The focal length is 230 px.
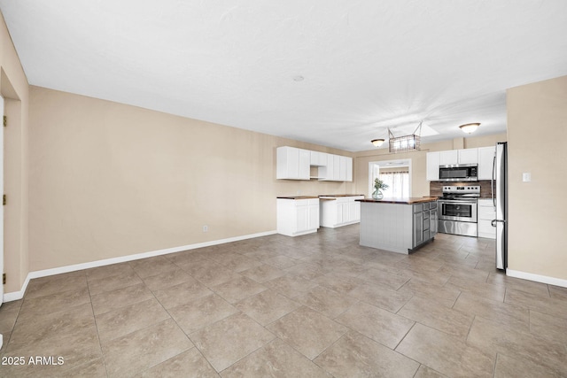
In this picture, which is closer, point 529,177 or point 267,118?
point 529,177

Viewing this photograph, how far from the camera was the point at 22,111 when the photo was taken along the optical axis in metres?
2.63

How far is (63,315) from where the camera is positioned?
7.18 feet

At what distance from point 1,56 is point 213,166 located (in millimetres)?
3114

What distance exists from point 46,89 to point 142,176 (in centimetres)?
159

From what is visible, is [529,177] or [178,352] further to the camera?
[529,177]

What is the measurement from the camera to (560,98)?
280cm

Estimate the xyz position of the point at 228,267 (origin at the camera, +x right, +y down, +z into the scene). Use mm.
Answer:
(-820, 1168, 3455)

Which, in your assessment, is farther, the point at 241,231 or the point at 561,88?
the point at 241,231

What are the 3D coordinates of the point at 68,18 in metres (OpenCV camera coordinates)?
(-1.72, -1.37, 1.87)

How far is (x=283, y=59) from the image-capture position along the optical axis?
249 centimetres

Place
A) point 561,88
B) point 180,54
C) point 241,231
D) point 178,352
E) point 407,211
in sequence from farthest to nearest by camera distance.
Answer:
point 241,231
point 407,211
point 561,88
point 180,54
point 178,352

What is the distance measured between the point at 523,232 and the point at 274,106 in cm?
390

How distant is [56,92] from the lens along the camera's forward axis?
10.5ft

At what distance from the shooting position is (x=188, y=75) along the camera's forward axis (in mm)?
2824

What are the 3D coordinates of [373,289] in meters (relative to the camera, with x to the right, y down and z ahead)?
(1.04, 1.17, 2.70)

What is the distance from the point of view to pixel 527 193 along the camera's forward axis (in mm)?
2990

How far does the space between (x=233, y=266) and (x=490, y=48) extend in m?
3.93

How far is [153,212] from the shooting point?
159 inches

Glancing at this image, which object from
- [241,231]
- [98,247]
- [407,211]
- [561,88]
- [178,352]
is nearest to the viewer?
[178,352]

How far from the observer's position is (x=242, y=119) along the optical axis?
4.64 meters

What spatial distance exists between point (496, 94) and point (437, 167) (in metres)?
3.22

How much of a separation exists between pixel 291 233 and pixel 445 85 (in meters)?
4.00
